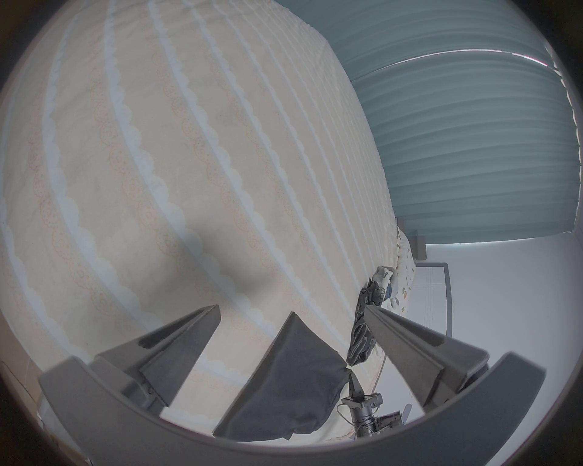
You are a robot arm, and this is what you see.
Input: Assess if the surface at (216, 215) is at a larger distance from the camera than the surface at (429, 221).
Output: No.
Input: quick check: the surface at (257, 190) or the surface at (145, 235) closer to cam?
Output: The surface at (145, 235).
Input: Identify whichever of the surface at (380, 184) and the surface at (294, 208) lies farther from the camera.
Output: The surface at (380, 184).
Input: So how far away from us is the surface at (158, 308) in this picture, in cm?
Output: Around 10.2 centimetres.
Input: Straight-line distance, the surface at (294, 208) to the surface at (145, 235), in cm?
Output: Around 19.1 centimetres.
